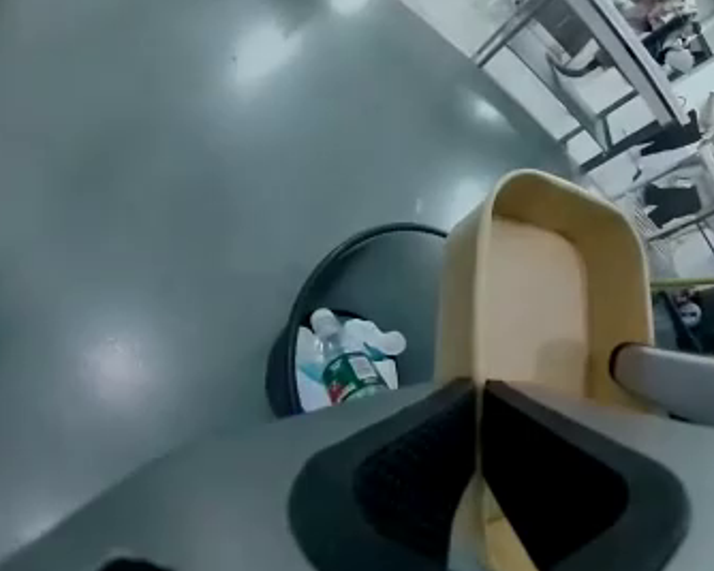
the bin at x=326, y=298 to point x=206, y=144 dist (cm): 30.4
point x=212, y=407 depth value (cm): 42.1
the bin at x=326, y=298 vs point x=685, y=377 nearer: point x=685, y=377
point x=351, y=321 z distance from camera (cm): 47.9
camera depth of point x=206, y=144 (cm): 49.4
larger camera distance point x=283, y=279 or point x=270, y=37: point x=270, y=37
